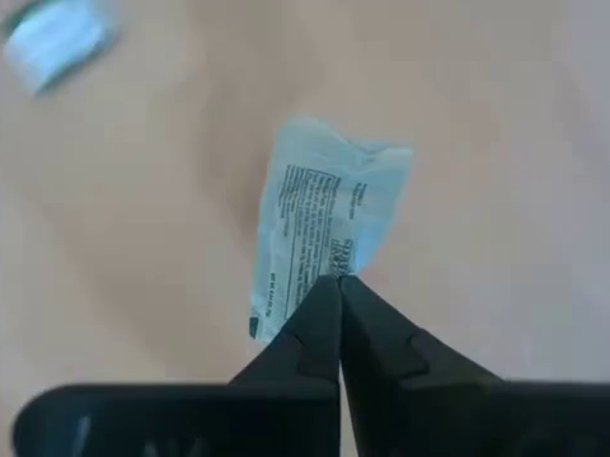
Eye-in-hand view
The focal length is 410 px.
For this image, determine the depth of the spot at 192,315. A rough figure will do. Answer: Maybe 24 centimetres.
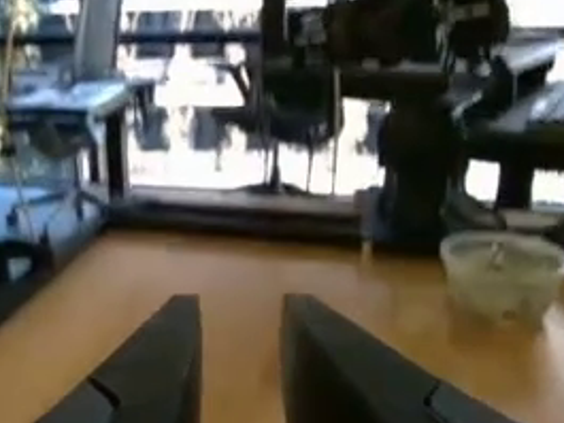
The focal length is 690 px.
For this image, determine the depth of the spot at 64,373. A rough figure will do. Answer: Maybe 53 centimetres.
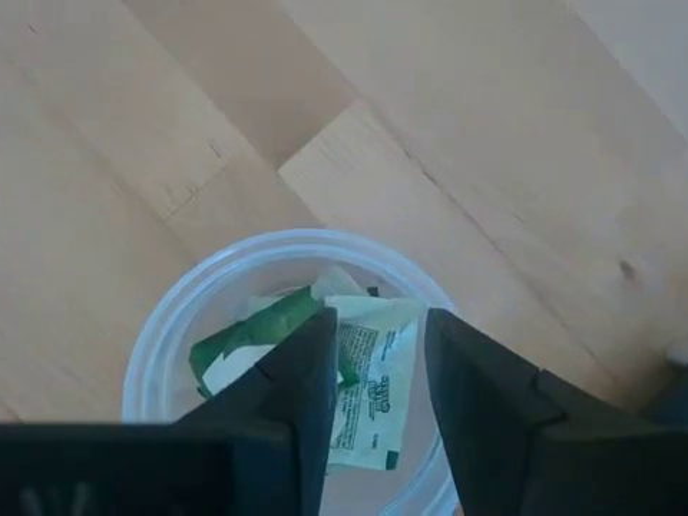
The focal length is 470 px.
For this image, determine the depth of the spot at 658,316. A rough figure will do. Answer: Maybe 20 centimetres.
